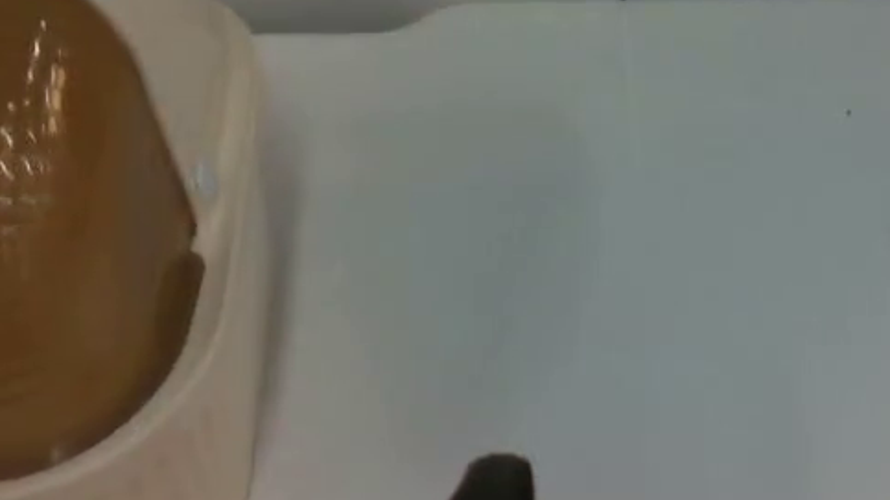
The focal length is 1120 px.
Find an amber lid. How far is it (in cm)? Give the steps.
Pixel: (96, 261)
Edge pixels: (98, 11), (98, 440)
Size in the image = 440 − 11 = 429 px
Actual size ≈ 13.6 cm
Distance from the camera = focal length × actual size / size in the image = 1120 × 13.6 / 429 = 35.5 cm
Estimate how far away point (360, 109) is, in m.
0.653
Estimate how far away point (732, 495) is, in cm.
49.8
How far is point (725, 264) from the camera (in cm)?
58.4
